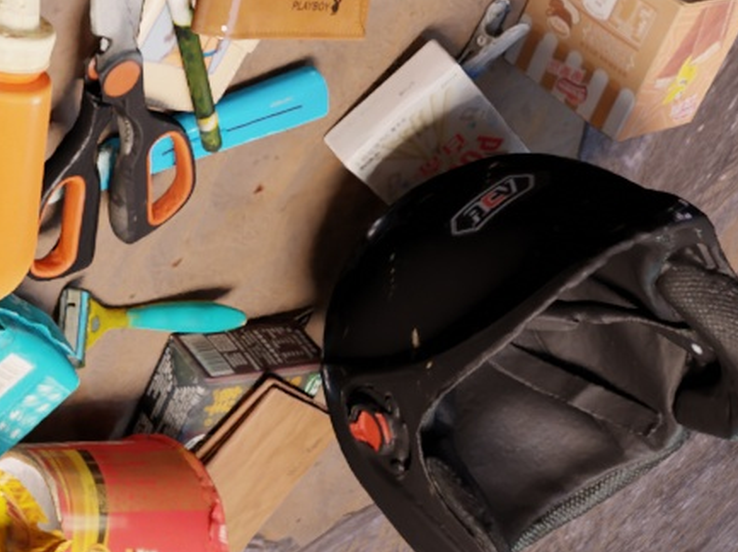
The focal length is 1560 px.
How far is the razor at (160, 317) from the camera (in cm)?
86.1
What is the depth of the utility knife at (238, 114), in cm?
78.4
